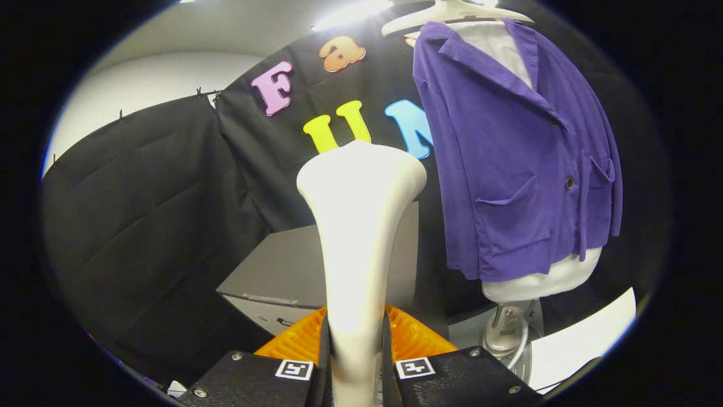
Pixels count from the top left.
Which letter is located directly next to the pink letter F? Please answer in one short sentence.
The orange letter "a" is next to the pink letter F.

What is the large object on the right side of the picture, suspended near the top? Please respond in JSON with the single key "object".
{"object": "purple jacket"}

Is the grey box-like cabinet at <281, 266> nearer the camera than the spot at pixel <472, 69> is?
nope

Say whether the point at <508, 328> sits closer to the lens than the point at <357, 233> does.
nope

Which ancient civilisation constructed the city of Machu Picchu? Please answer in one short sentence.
The Inca civilisation constructed Machu Picchu.

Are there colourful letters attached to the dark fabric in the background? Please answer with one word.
Yes

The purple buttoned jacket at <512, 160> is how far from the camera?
About 294 millimetres from the camera.

